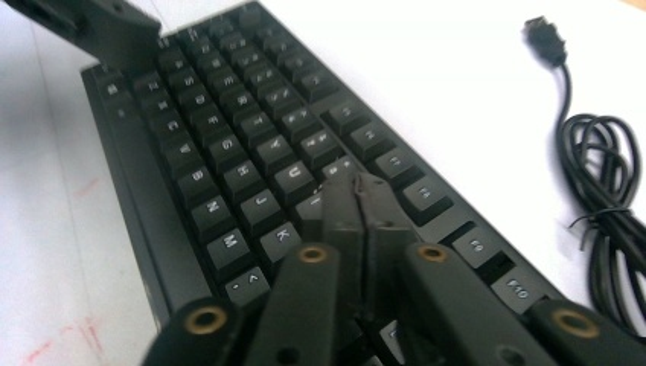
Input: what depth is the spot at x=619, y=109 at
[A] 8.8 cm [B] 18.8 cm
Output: B
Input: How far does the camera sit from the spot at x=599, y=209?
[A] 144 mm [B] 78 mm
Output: A
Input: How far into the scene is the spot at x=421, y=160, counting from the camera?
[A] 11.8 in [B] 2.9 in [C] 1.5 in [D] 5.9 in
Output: D
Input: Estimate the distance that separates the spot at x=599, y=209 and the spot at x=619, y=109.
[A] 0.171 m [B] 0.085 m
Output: B
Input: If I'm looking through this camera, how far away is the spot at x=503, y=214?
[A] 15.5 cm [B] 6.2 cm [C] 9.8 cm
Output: A
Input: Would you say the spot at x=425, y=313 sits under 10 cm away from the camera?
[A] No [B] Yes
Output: B
